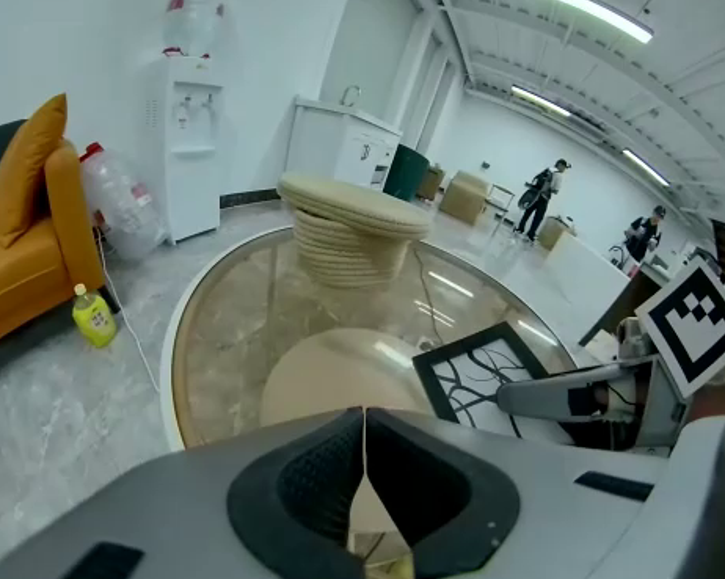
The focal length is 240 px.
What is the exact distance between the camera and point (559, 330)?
154.4 cm

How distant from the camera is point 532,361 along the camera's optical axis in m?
0.18

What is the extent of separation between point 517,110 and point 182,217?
6283 millimetres

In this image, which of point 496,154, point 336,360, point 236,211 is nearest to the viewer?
point 336,360

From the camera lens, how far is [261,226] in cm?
140.9

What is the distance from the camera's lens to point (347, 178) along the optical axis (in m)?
1.77

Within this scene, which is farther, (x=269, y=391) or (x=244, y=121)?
(x=244, y=121)

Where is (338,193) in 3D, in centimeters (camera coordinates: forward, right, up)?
(27.8, -3.0, 11.7)

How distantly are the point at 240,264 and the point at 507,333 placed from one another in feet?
1.19

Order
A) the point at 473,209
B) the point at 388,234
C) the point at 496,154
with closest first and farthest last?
the point at 388,234
the point at 473,209
the point at 496,154

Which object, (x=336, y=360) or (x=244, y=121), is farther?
(x=244, y=121)

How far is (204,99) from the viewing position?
2.533 ft

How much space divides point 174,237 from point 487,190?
3.95m

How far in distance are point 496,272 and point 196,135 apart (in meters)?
2.42

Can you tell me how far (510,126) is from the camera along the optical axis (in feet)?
13.81

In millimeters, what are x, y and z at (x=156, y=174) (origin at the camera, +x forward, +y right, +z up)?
(813, -930, 525)

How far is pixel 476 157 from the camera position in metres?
4.87

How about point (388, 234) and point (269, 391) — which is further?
point (269, 391)

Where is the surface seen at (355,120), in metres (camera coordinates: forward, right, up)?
(1.432, -0.048, 1.163)

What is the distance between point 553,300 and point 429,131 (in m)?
3.92

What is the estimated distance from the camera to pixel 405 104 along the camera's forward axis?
2752 millimetres

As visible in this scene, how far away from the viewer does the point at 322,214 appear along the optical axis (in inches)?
10.19

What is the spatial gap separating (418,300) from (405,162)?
2.41m
